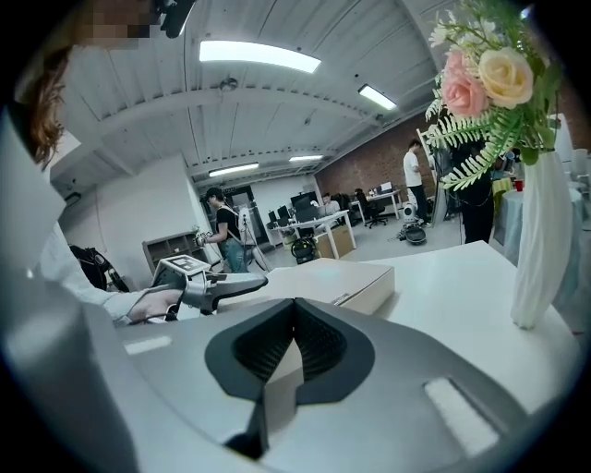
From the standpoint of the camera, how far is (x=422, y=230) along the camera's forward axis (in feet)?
5.629

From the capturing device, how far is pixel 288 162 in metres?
4.366

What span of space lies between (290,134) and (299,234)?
242.8cm

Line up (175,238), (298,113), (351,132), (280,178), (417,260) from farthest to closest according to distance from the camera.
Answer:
(280,178), (351,132), (298,113), (175,238), (417,260)

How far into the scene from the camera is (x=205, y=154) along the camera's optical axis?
243.6 centimetres

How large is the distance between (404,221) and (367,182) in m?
1.982

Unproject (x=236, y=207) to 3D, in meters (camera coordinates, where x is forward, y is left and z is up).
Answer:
(4.346, 1.950, 0.805)

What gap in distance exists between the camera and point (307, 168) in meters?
4.920

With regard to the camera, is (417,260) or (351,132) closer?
(417,260)

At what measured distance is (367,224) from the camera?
3.645 m

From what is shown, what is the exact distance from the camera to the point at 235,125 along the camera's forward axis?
6.540 ft

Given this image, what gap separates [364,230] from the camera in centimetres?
327.2

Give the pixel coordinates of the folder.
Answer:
(342, 282)

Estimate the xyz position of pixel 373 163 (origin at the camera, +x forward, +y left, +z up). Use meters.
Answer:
(3.709, -2.359, 2.076)

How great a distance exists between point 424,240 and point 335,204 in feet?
5.791

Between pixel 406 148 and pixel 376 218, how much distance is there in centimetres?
209.7

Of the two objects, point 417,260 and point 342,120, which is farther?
point 342,120

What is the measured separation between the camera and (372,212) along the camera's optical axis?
133.24 inches
